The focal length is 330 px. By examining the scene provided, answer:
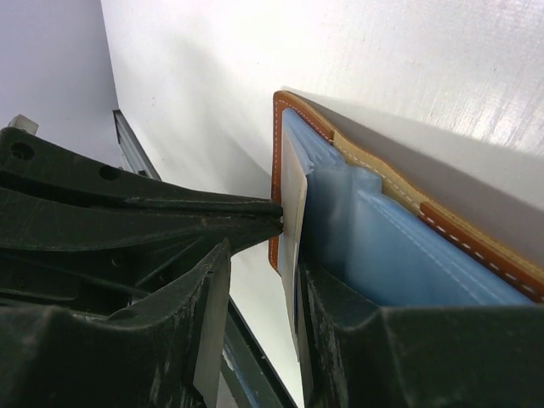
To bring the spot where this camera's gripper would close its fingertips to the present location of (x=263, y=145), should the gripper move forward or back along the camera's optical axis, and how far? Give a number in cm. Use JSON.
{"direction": "forward", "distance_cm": 3.0}

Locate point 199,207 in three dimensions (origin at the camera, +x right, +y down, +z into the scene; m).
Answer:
(-0.034, 0.001, 0.152)

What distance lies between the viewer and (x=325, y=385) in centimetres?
6.4

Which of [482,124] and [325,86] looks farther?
[325,86]

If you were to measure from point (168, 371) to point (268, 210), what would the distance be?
0.105 metres

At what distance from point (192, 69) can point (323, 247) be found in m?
0.181

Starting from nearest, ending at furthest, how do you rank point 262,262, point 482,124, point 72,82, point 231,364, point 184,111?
1. point 482,124
2. point 262,262
3. point 184,111
4. point 231,364
5. point 72,82

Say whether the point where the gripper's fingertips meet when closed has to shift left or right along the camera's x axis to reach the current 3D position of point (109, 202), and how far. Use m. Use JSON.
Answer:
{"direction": "left", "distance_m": 0.065}

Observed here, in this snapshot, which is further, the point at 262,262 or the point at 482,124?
the point at 262,262

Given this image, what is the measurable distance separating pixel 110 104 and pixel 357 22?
0.634 meters

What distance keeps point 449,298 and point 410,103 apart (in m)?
0.056

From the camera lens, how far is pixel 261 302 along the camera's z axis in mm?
238

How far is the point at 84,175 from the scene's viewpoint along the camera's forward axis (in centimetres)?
14.0

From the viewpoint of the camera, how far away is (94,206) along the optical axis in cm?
14.1

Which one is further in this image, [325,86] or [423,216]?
[325,86]

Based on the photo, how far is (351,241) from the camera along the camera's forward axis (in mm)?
111

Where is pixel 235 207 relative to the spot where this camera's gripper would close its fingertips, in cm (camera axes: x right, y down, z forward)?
(-1.2, -1.9, 0.7)

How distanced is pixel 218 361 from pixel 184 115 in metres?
0.221

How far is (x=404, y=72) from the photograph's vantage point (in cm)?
9.7

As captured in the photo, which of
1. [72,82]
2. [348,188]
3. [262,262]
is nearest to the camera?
[348,188]

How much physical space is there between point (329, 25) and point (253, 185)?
0.103m

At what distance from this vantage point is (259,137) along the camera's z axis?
0.180 metres

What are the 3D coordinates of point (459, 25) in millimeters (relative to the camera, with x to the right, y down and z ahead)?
(46, -44, 81)

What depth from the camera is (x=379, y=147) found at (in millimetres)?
112

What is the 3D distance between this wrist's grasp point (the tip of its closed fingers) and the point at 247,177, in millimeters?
68

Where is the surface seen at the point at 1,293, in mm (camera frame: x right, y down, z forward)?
(-110, 35, 132)

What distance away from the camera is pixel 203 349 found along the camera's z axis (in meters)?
0.090
